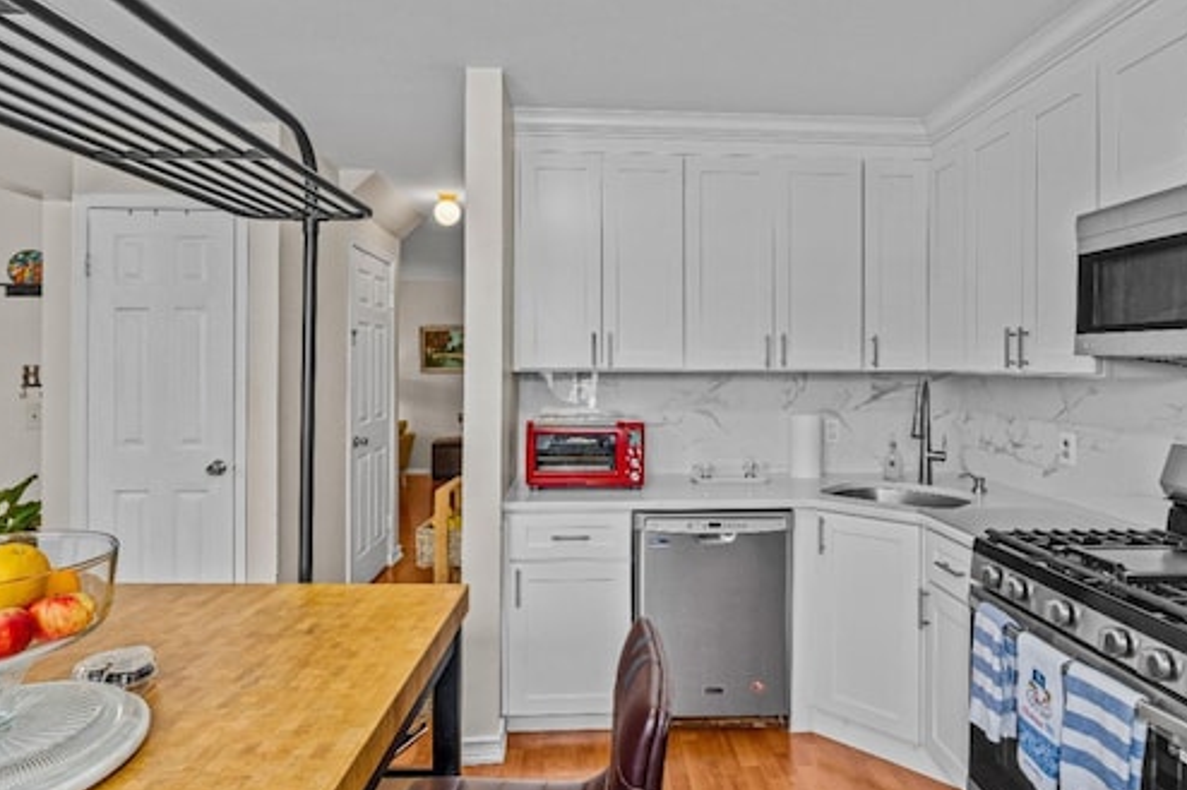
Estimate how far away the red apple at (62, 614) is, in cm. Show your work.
Endpoints: (33, 621), (94, 604)
Physical span ≈ 7.7 cm
Span in pixels = sqrt((94 - 33)^2 + (621 - 604)^2) = 63 px
Focal length ≈ 830 px
Depth = focal length * physical span / span in pixels = 830 * 7.7 / 63 = 101.4 cm
